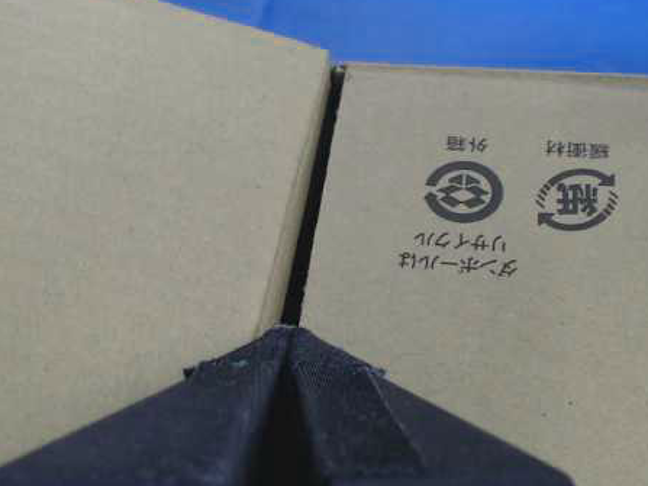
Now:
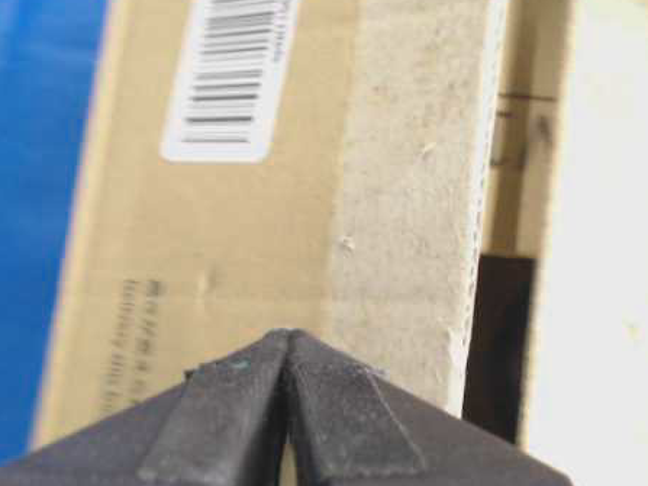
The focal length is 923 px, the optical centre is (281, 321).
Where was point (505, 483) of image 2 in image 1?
on the gripper
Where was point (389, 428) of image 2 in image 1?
on the gripper
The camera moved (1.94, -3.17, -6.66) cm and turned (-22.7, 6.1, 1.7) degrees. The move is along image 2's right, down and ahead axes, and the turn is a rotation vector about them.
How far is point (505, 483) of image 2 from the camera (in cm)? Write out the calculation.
Same point in image 1: it moves with the camera, so can't triangulate
Depth by eye ≈ 7.8 cm
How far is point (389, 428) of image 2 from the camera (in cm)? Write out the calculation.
Same point in image 1: it moves with the camera, so can't triangulate
Depth by eye ≈ 9.5 cm
